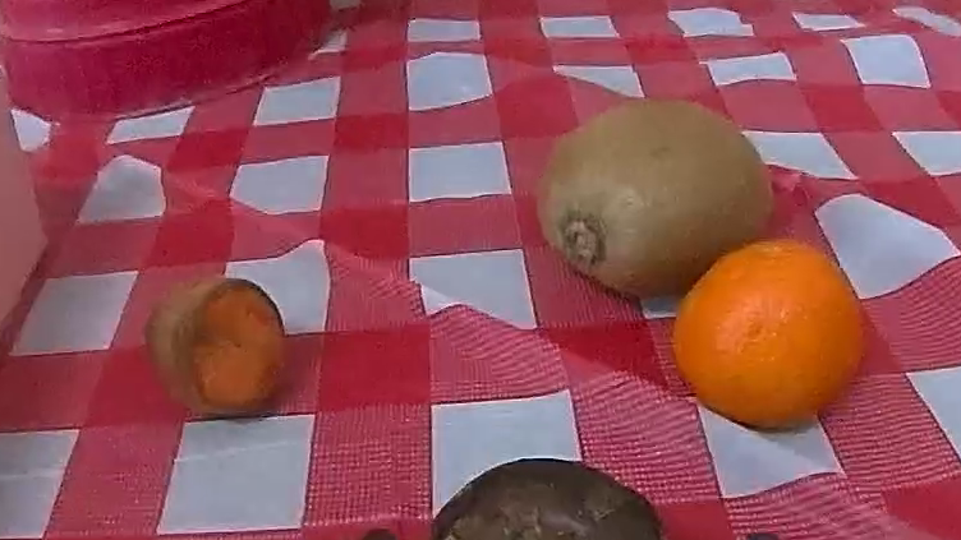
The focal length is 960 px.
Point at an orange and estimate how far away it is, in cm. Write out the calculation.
Location: (768, 336)
Opposite edges: (703, 402), (838, 267)
Size in pixels = √((838 − 703)² + (402 − 267)²) = 191 px
Actual size ≈ 3.9 cm
Depth = focal length × actual size ÷ size in pixels = 960 × 3.9 ÷ 191 = 19.6 cm
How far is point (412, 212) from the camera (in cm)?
26.8
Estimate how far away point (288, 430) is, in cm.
19.7
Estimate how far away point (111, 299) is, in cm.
23.5
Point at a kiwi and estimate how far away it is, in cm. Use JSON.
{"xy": [648, 193], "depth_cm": 21.3}
